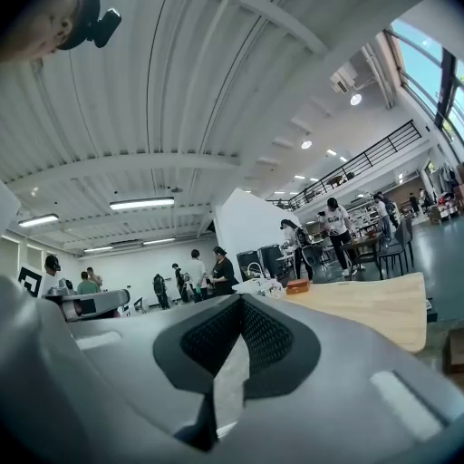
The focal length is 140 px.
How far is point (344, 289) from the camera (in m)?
0.96
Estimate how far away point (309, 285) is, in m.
1.34
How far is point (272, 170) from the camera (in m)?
8.71
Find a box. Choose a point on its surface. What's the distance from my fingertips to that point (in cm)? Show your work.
Where the fingertips would meet: at (236, 294), depth ≈ 10.7 cm
Box: at (297, 286), depth ≈ 134.4 cm
Forward = object depth - fingertip depth = 134.4 - 10.7 = 123.7 cm
Right of the fingertips ≈ 56.5 cm
Down from the fingertips ≈ 55.2 cm
Distance = sqrt(forward^2 + right^2 + down^2) = sqrt(123.7^2 + 56.5^2 + 55.2^2) = 146.8 cm
